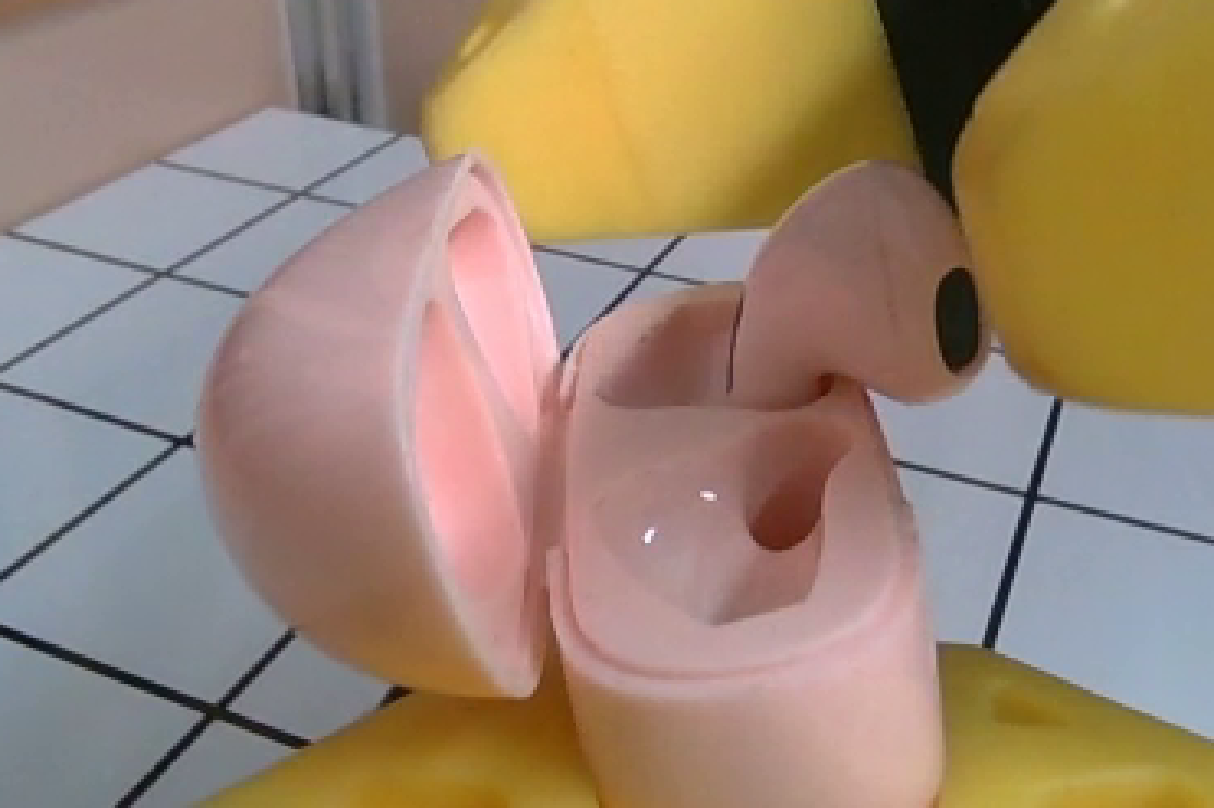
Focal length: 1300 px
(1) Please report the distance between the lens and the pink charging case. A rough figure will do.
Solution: About 8 cm
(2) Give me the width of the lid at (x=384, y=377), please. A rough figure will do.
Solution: About 2 cm
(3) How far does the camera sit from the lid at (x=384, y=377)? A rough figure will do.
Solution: About 7 cm
